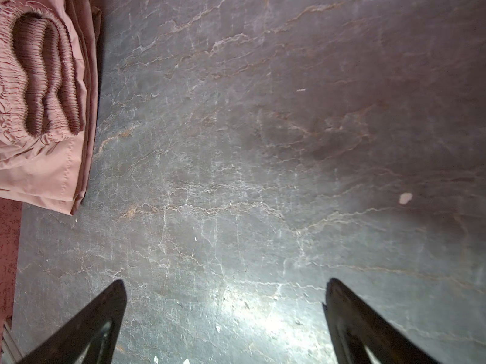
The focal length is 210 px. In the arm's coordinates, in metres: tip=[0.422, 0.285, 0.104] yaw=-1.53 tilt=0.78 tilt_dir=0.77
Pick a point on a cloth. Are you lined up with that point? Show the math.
Cloth: pixel (16, 80)
Spot straight below the gripper: (278, 250)
Error right in the image ≈ -0.285 m
Error up in the image ≈ 0.176 m
Image right, in the arm's axes = (cos(yaw), sin(yaw)) = (cos(-1.53), sin(-1.53)) = (0.041, -0.999)
Image up, in the arm's axes = (-sin(yaw), cos(yaw)) = (0.999, 0.041)
Move = error right × image right + error up × image up = -0.285 × (0.041, -0.999) + 0.176 × (0.999, 0.041) = (0.164, 0.292) m
Target = tip + move = (0.422, 0.285) + (0.164, 0.292) = (0.586, 0.577) m
Length of the move = √(0.164² + 0.292²) = 0.335 m
Lined up (within 0.02 m)? 0.335 ≥ 0.02, so no
